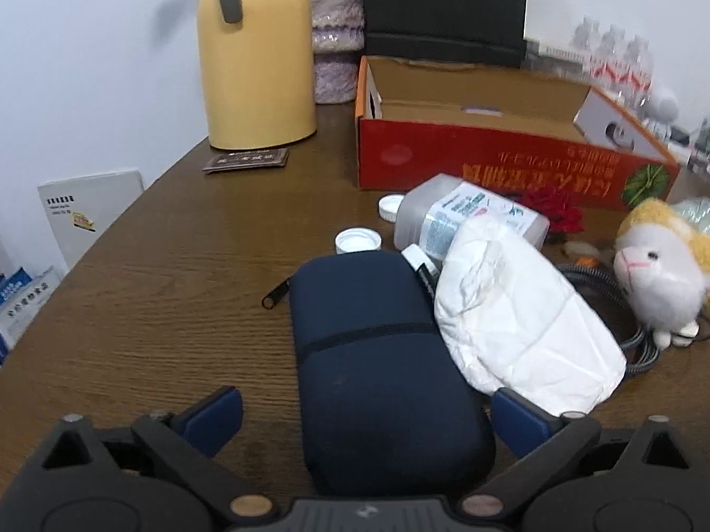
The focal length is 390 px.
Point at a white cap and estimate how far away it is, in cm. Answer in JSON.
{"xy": [357, 239], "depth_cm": 26.0}
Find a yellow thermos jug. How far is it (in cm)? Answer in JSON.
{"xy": [254, 12], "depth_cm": 32.0}
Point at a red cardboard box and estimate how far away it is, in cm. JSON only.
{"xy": [442, 131], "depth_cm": 29.0}
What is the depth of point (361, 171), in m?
0.324
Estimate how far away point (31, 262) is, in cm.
101.6
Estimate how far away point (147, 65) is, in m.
0.644
